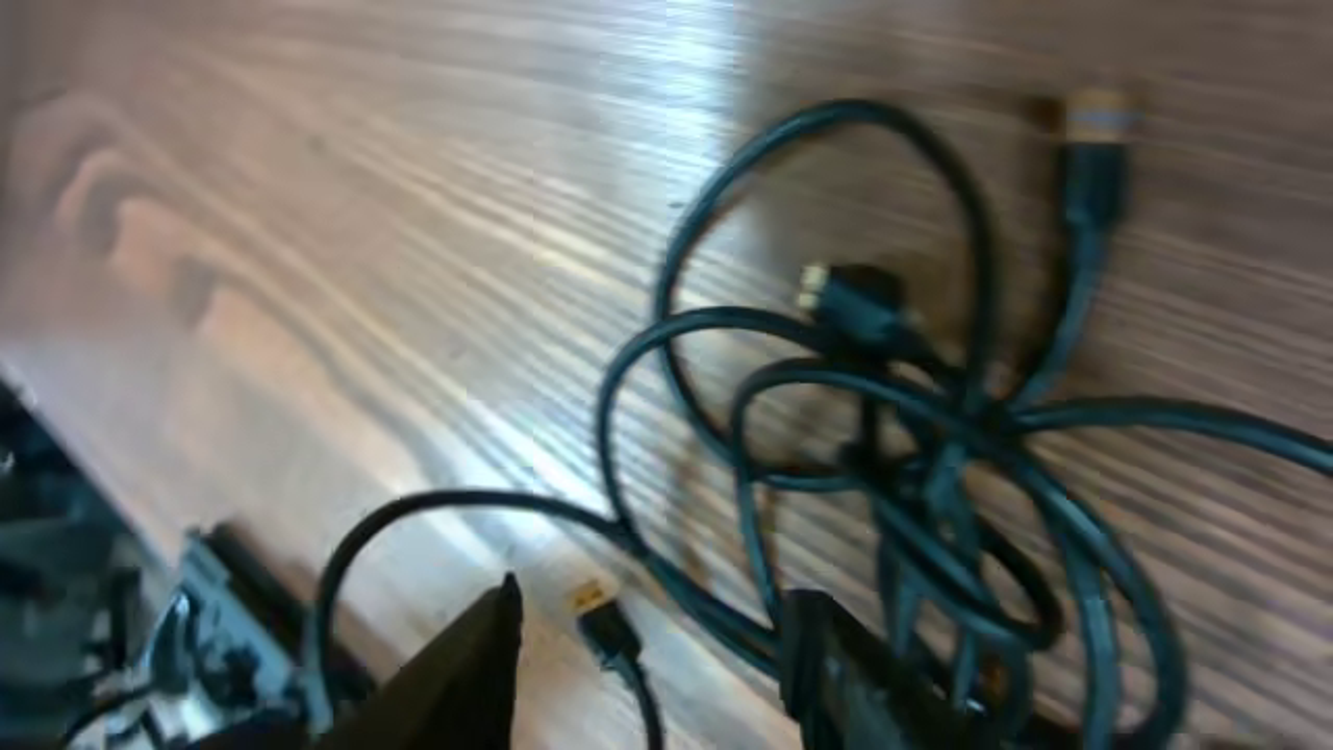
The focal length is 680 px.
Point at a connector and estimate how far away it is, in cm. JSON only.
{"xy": [609, 634], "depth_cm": 22.7}
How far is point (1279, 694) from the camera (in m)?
0.15
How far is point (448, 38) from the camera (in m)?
0.27
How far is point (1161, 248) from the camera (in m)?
0.16
